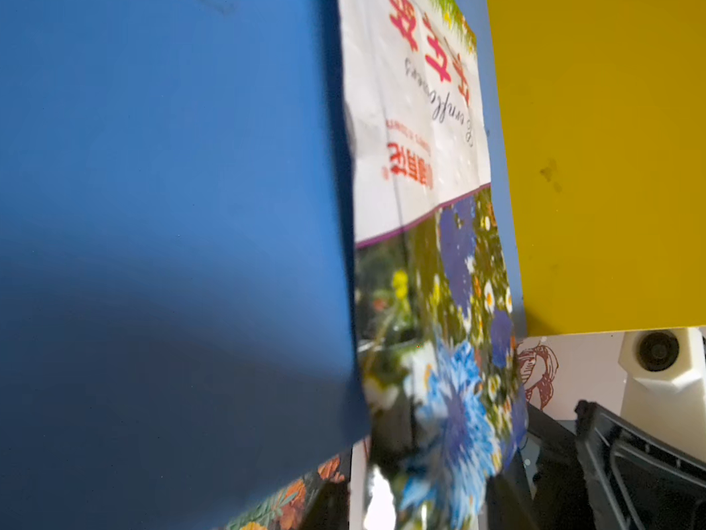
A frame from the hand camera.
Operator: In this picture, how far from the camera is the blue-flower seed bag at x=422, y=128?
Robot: 0.105 m
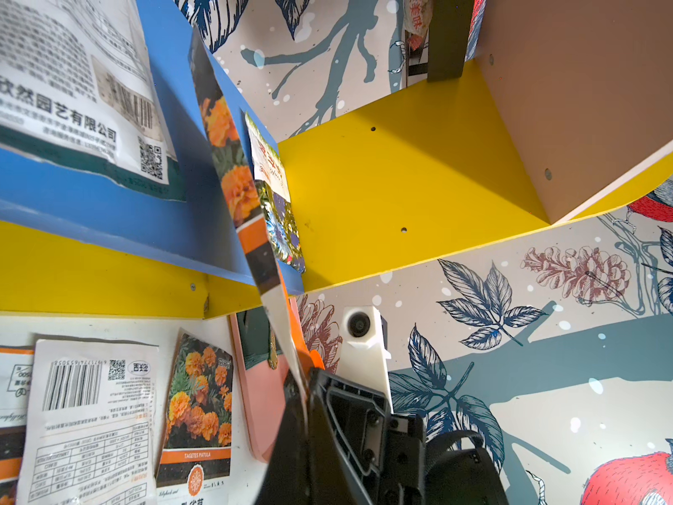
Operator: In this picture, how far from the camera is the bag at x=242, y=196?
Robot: 0.106 m
